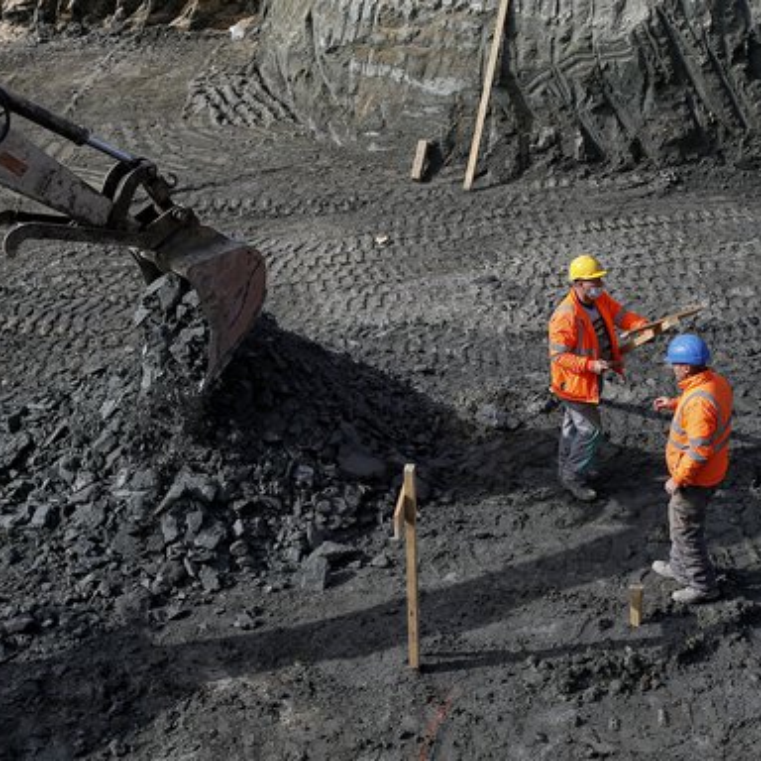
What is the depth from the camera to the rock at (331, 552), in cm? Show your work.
Edges: (314, 548), (358, 555)
True size across the view ~ 25.1 cm
Size in the image = sqrt((358 - 314)**2 + (555 - 548)**2) = 45 px
Focal length ~ 1390 px
Depth = focal length * true size / size in the image = 1390 * 25.1 / 45 = 775.3 cm
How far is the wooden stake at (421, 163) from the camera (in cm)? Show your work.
Edges: (425, 139), (416, 181)
True size across the view ~ 40.0 cm
Size in the image = sqrt((425 - 416)**2 + (181 - 139)**2) = 43 px
Depth = focal length * true size / size in the image = 1390 * 40.0 / 43 = 1293.0 cm
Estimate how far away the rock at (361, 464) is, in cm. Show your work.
Edges: (336, 456), (386, 473)
True size across the view ~ 31.3 cm
Size in the image = sqrt((386 - 336)**2 + (473 - 456)**2) = 53 px
Depth = focal length * true size / size in the image = 1390 * 31.3 / 53 = 820.9 cm
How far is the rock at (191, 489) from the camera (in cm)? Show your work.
Edges: (158, 504), (218, 493)
True size across the view ~ 35.0 cm
Size in the image = sqrt((218 - 158)**2 + (504 - 493)**2) = 61 px
Depth = focal length * true size / size in the image = 1390 * 35.0 / 61 = 797.5 cm
